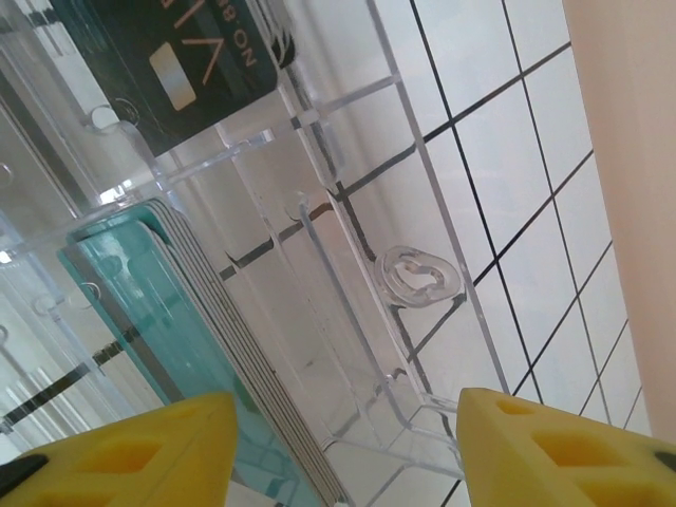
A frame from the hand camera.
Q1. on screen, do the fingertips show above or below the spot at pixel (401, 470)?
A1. In the picture, the fingertips are above the spot at pixel (401, 470).

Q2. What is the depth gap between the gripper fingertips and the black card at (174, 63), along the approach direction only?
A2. Roughly 1.5 cm ahead of the tips.

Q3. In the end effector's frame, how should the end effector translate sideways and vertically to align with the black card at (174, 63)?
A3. Move 3.2 cm left and 7.0 cm up.

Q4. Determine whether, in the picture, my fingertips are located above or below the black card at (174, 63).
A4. In the picture, the fingertips are below the black card at (174, 63).

